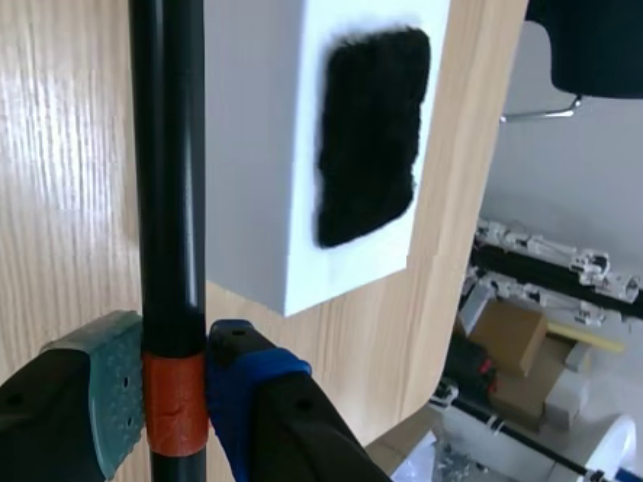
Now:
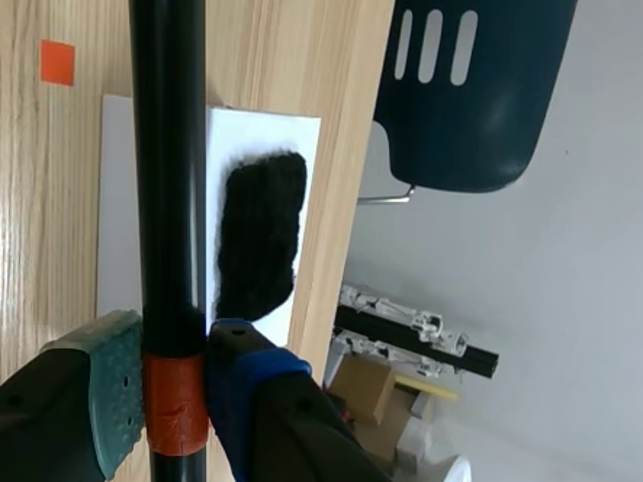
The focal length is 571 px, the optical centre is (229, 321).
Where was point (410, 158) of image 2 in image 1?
[577, 62]
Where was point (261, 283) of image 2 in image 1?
[372, 190]
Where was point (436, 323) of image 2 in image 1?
[601, 263]
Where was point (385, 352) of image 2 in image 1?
[536, 296]
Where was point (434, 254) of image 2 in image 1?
[603, 184]
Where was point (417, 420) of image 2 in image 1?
[572, 373]
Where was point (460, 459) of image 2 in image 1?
[623, 418]
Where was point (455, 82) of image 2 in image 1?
out of view
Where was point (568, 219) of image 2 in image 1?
out of view
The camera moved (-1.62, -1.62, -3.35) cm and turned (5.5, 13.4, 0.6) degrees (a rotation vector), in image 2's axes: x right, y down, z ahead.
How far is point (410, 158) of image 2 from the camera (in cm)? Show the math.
In image 1: (577, 62)
Lens distortion: too large to triangulate
Depth: about 99.9 cm
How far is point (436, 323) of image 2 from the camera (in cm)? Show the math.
In image 1: (601, 263)
Lens distortion: small
Corrected for the turn = (601, 263) rotated by (-5.5, -13.4, -0.6) degrees = (432, 319)
Shift in x = 432 - 436 = -4 px, too small to triangulate
Depth: about 174.8 cm
